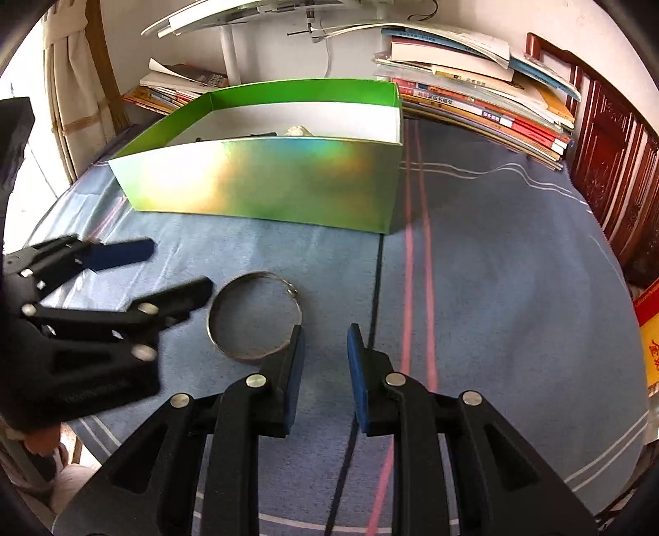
The photo places the surface at column 415, row 151 at a depth of 10.1 inches.
In camera coordinates, the surface at column 351, row 110 has a depth of 11.1 inches.
The distance between the lens and the surface at column 307, row 263 is 6.7 inches.
The range from the camera to the surface at column 268, row 267 is 6.7 inches.
Relative to the camera, the surface at column 373, row 271 sits at a depth of 6.5 inches.
The photo places the surface at column 526, row 348 at a depth of 4.7 inches.
The surface at column 317, row 285 is at a depth of 6.3 inches.
The Euclidean distance from the surface at column 526, row 348 to the surface at column 373, row 271 measures 4.7 inches.
